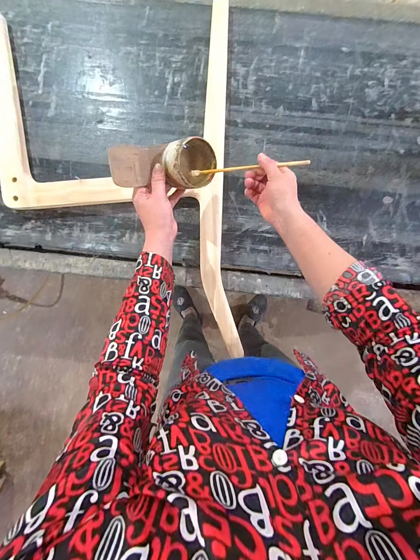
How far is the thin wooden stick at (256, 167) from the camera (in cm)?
44.9
